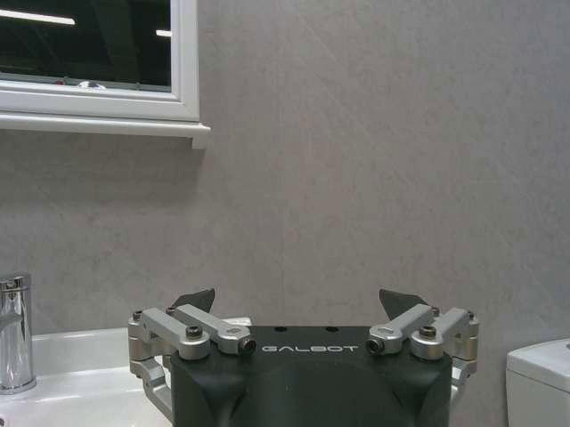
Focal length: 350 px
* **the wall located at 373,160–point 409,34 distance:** 35.6 centimeters
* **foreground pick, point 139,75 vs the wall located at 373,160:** Point 139,75
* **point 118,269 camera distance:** 68.1 centimeters
